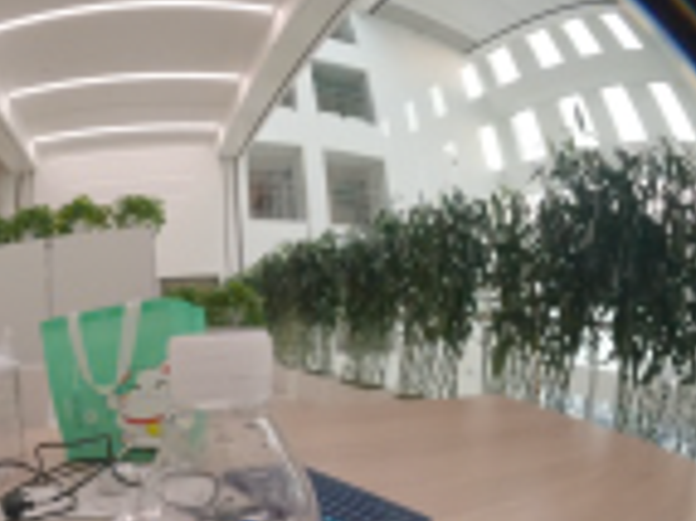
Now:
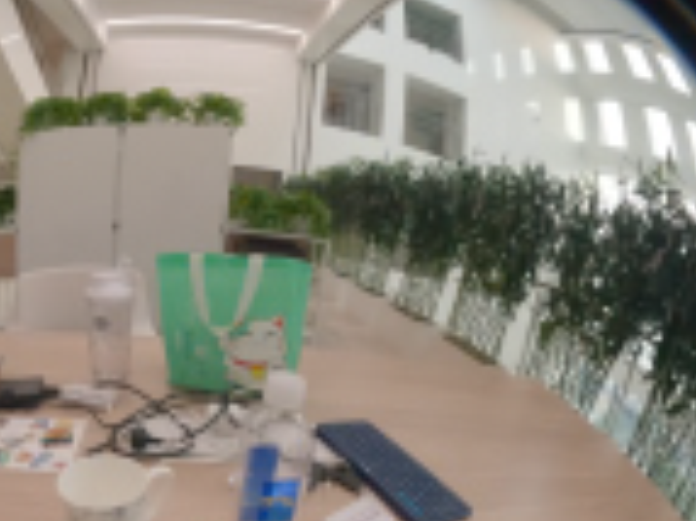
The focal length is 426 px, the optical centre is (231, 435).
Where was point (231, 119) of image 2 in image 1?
[152, 221]
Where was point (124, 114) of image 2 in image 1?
[50, 227]
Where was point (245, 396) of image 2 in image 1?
[139, 455]
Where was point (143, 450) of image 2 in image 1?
[18, 517]
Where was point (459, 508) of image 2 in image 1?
[413, 520]
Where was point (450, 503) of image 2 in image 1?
[399, 517]
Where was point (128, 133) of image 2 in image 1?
[55, 246]
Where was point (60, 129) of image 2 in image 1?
out of view
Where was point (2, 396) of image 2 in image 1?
out of view
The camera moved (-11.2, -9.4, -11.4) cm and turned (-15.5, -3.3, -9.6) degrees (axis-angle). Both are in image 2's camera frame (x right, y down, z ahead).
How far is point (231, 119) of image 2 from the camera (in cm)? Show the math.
In image 1: (152, 221)
Lens distortion: too large to triangulate
Estimated depth ≈ 252.8 cm
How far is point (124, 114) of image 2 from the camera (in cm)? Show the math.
In image 1: (50, 227)
Lens distortion: too large to triangulate
Estimated depth ≈ 236.2 cm
